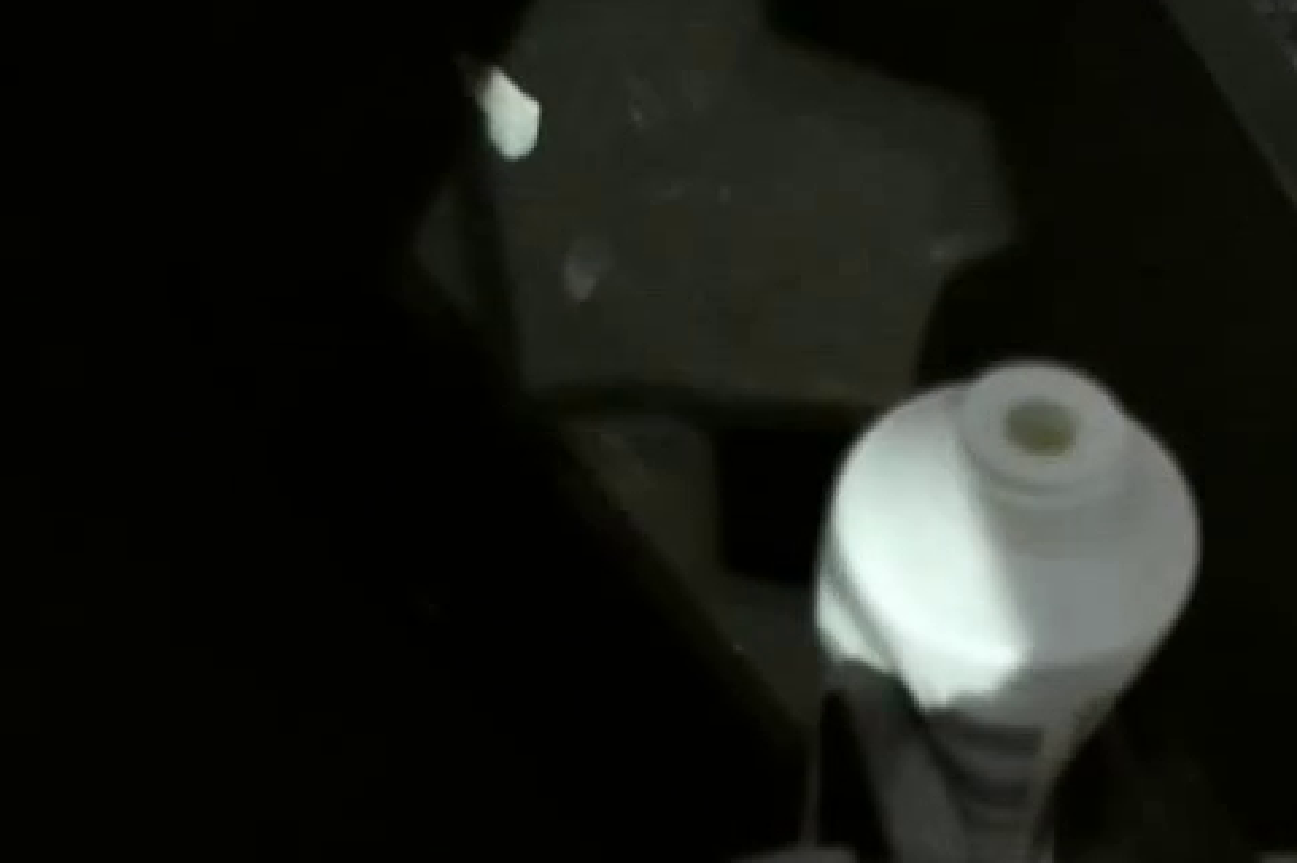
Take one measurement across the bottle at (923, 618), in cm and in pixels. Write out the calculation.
Physical span: about 2.5 cm
Opposite edges: (819, 574), (1114, 699)
Apparent span = sqrt((1114 - 819)^2 + (699 - 574)^2) = 320 px
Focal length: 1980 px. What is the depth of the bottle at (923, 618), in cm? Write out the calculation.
Depth = focal length * physical span / apparent span = 1980 * 2.5 / 320 = 15.5 cm
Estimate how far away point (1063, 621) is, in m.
0.149
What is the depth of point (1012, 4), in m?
0.230
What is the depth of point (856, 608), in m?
0.153
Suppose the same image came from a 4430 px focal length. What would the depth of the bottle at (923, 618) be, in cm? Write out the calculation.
Depth = focal length * physical span / apparent span = 4430 * 2.5 / 320 = 34.6 cm
